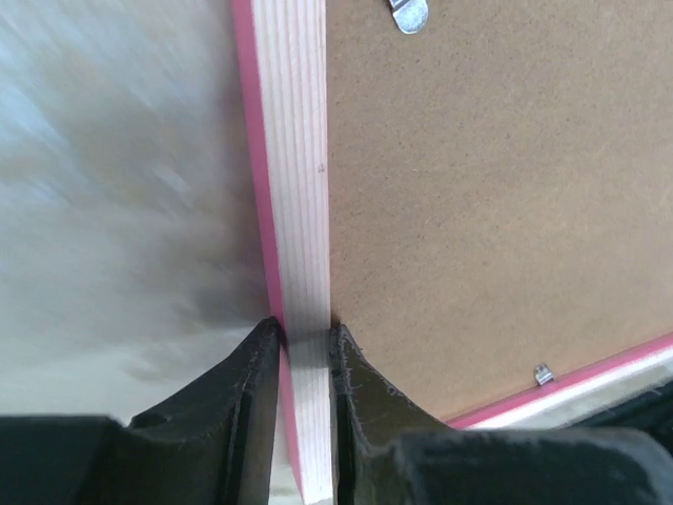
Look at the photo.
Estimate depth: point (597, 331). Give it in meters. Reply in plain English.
The camera sees point (597, 331) at a depth of 0.231 meters.

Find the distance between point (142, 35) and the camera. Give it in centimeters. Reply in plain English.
The distance from the camera to point (142, 35) is 9.3 centimeters.

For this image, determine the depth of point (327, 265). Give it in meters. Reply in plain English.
Measured from the camera, point (327, 265) is 0.130 meters away.

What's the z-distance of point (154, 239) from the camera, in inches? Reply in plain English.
From the lens, point (154, 239) is about 4.7 inches away.

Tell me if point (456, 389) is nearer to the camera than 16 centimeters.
no

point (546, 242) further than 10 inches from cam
no

